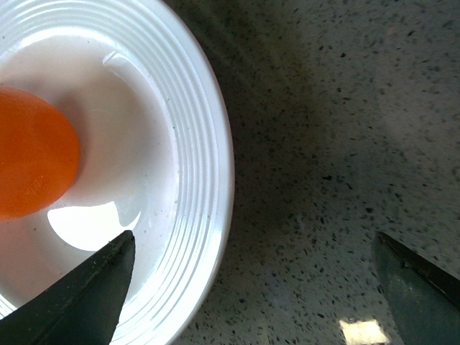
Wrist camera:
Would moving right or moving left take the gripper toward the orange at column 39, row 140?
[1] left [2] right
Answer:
1
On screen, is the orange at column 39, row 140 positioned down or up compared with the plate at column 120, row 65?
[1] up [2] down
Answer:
2
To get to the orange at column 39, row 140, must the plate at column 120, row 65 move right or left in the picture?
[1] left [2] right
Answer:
1
